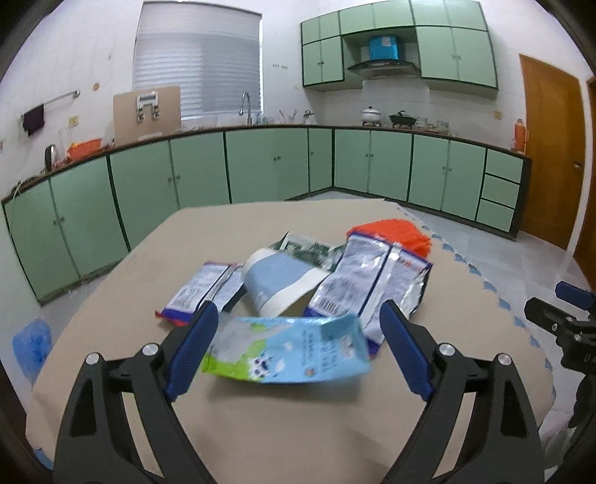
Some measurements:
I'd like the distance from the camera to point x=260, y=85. Approximately 2.06 metres.
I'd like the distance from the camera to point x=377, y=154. Approximately 2.13 metres.
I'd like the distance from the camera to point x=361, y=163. Approximately 2.30 metres.
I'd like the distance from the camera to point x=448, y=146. Approximately 1.59 metres.
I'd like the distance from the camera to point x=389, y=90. Approximately 2.16 metres.
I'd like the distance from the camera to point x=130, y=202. Approximately 1.15 metres.
